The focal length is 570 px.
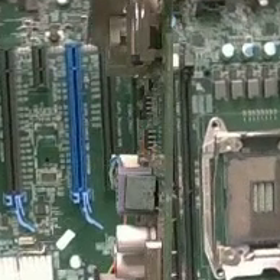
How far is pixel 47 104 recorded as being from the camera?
1.162 ft

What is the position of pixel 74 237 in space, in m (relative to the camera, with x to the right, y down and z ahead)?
(-0.042, 0.062, 0.355)

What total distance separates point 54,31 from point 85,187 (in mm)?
99

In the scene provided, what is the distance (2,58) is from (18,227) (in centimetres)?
10.5

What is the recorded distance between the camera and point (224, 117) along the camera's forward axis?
366 millimetres

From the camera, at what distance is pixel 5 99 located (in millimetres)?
345

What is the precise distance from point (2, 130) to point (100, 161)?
0.210 ft

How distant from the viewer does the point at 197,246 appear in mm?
363

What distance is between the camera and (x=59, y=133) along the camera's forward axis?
35.5cm

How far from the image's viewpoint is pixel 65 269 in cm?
35.5

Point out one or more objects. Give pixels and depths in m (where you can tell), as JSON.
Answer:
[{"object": "open processor socket", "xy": [267, 201], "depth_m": 0.369}, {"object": "gpu", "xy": [139, 191]}]

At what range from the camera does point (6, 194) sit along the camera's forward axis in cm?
34.9

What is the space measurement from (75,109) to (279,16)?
141 millimetres

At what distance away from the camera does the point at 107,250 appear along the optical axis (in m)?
0.358

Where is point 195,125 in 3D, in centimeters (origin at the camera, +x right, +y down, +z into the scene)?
(3.4, -0.9, 36.4)
